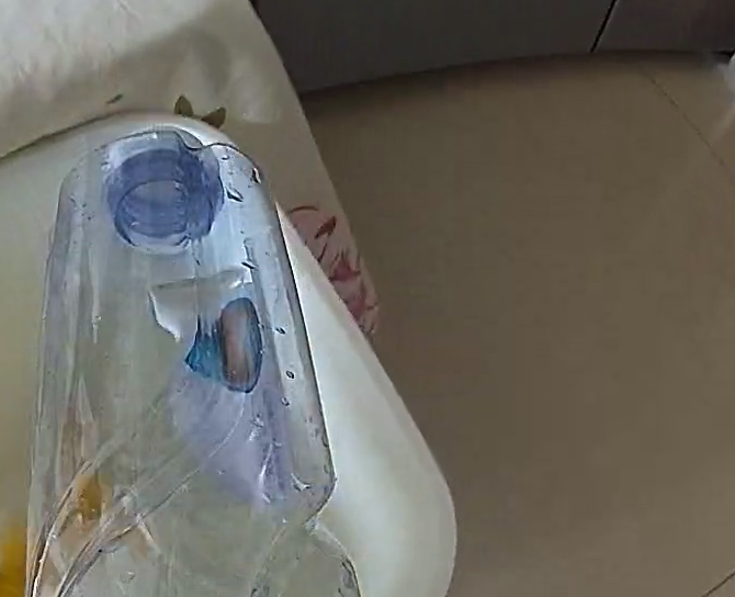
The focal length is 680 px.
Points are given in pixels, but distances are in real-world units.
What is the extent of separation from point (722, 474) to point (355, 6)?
0.49 m

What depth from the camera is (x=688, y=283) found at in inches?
24.81

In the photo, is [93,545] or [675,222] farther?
[675,222]

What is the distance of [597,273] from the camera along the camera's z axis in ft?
1.98

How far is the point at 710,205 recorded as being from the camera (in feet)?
2.31

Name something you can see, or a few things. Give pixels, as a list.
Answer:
- crushed clear plastic bottle (188,537)

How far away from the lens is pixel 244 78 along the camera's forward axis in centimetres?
25.2

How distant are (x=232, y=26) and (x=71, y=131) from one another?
0.07 meters

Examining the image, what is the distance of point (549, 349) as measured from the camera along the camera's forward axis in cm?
55.0

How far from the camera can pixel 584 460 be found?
0.51 meters

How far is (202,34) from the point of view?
229 mm

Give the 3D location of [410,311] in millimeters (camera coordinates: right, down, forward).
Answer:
(34, 9, 539)

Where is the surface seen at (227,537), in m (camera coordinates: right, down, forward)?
(-0.022, 0.039, 0.103)

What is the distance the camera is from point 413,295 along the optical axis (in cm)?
54.7

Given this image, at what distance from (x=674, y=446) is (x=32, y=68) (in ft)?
1.76

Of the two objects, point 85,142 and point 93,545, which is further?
point 85,142

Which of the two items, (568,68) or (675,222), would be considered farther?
(568,68)

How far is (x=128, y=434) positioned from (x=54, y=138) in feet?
0.51
